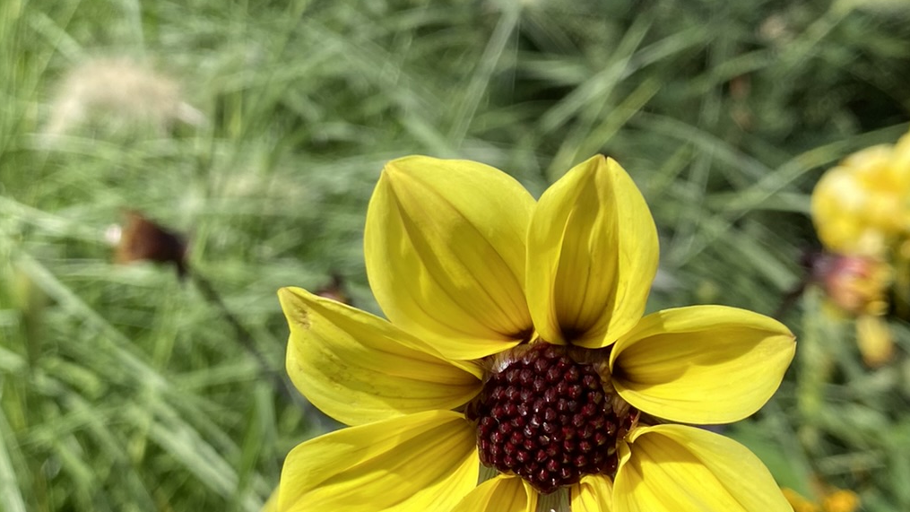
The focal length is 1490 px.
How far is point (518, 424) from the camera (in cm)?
22.1
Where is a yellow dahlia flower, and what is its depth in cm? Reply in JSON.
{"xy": [530, 403], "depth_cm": 22.2}
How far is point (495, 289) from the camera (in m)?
0.224
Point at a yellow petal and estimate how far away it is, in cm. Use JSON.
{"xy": [377, 483], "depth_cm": 22.3}
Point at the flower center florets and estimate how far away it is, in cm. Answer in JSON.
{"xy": [548, 418], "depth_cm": 21.9}
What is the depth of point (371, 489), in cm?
22.2
